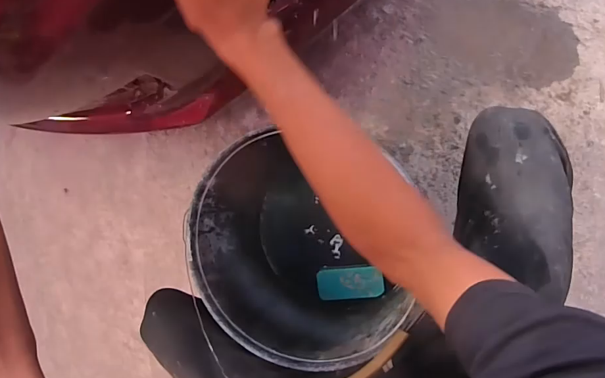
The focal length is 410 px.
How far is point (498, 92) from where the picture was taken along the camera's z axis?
697 millimetres

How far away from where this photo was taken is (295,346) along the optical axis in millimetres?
527

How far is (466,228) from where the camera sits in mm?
463

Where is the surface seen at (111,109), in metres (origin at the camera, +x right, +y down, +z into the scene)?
(-0.372, -0.135, 0.706)

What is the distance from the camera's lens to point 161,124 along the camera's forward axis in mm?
708

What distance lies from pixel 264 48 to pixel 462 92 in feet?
1.69

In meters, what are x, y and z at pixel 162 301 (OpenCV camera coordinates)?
(-0.205, 0.165, 0.547)

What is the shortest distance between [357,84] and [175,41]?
413mm

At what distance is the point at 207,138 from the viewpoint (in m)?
0.88

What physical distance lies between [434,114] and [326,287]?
1.246 ft

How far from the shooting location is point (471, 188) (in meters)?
0.46

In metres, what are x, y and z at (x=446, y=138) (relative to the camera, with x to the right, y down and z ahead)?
(0.269, -0.091, 0.722)

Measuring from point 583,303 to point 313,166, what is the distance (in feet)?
2.21

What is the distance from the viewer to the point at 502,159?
0.42 m

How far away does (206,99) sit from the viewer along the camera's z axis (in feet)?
2.04

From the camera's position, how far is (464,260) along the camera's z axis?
29.5 centimetres

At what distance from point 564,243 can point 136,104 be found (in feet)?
2.27
